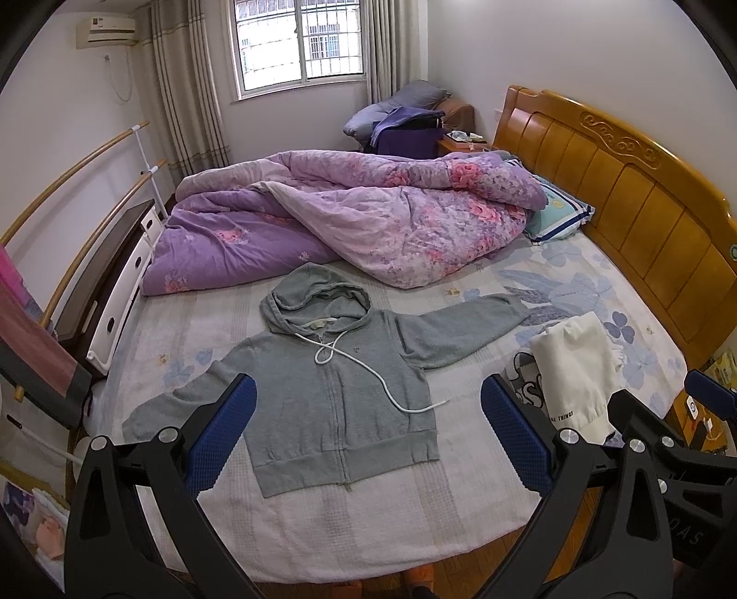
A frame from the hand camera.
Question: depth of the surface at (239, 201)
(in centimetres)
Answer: Approximately 107.9 centimetres.

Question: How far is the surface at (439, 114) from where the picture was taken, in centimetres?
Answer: Approximately 197.8 centimetres.

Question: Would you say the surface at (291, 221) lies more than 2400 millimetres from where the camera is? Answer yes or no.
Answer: No.

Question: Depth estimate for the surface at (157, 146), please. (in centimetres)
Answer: Approximately 237.5 centimetres.

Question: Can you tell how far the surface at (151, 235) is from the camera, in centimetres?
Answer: Approximately 189.1 centimetres.

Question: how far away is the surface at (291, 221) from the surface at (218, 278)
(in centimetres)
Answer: Approximately 34.4 centimetres.

